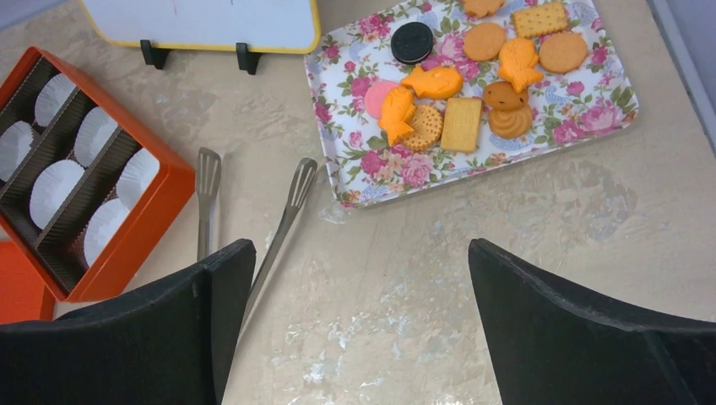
nearer the camera, the orange lid at (25, 297) or the orange fish-shaped cookie at (518, 55) - The orange fish-shaped cookie
3D distance between the slotted metal spatula at (209, 159) and the orange lid at (25, 297) - 34 centimeters
the slotted metal spatula at (209, 159) depth value - 43 centimeters
breadth of the orange fish-shaped cookie at (518, 55) - 4 centimeters
